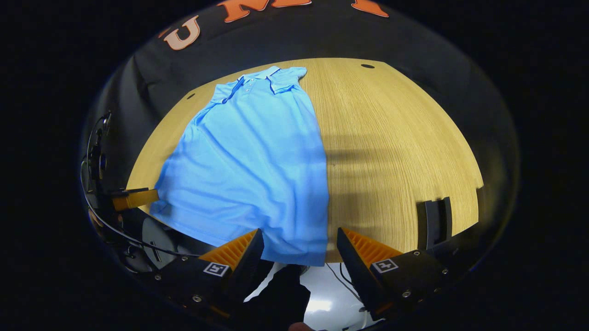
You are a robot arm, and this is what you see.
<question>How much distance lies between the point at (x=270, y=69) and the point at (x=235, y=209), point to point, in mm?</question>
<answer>518 millimeters or so.</answer>
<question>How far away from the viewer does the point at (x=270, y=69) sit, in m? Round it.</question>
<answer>Roughly 0.41 meters from the viewpoint.</answer>
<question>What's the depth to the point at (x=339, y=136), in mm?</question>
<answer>It's about 217 millimeters away.</answer>
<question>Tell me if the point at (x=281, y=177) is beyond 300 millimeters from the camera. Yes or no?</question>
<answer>No.</answer>
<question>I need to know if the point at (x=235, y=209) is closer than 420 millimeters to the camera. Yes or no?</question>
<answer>Yes.</answer>
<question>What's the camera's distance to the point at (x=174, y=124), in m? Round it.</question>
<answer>The point at (x=174, y=124) sits about 0.37 meters away.</answer>
